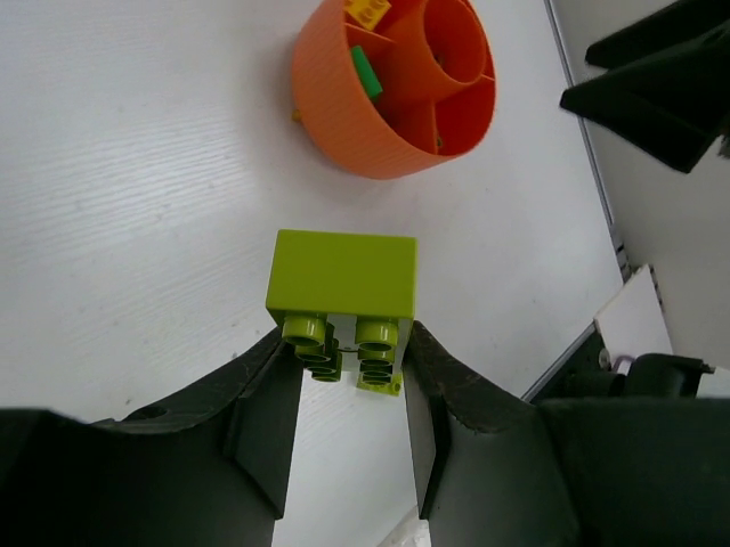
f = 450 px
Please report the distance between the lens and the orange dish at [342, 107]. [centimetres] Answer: 29.5
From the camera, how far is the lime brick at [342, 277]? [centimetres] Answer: 9.3
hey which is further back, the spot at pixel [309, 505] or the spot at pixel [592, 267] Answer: spot at pixel [592, 267]
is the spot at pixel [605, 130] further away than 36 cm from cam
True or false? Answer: true
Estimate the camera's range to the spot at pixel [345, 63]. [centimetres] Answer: 27.5
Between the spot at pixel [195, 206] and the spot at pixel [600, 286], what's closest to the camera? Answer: spot at pixel [195, 206]
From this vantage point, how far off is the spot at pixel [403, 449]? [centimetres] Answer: 40.0
